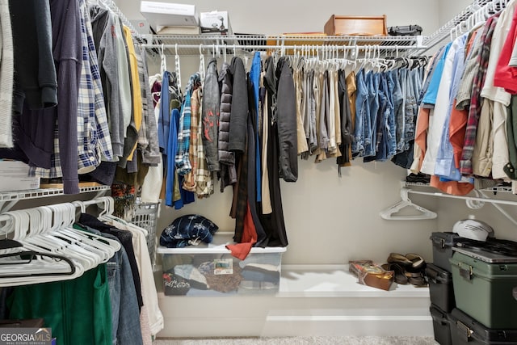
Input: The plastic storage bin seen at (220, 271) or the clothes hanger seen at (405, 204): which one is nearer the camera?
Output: the plastic storage bin
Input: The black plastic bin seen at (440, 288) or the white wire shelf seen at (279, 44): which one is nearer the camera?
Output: the black plastic bin
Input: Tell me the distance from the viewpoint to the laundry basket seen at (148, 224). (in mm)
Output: 1989mm
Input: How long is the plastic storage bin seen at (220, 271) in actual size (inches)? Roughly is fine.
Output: 27in
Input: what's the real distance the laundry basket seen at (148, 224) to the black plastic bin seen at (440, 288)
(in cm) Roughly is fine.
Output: 173cm
